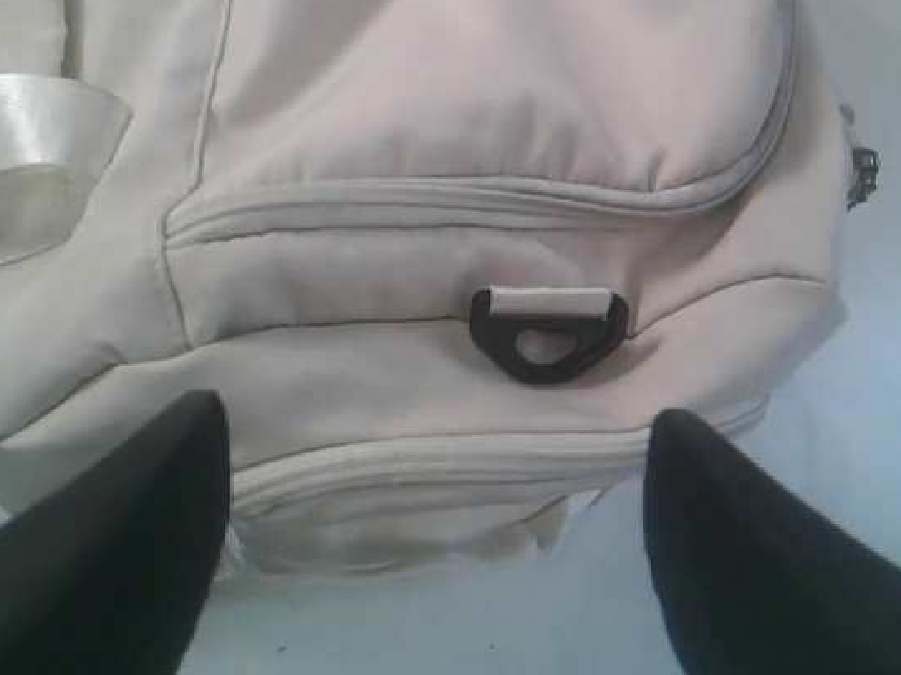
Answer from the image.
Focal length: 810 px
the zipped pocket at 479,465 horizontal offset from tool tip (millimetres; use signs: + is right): 12
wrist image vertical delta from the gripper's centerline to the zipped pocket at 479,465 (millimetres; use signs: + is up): -74
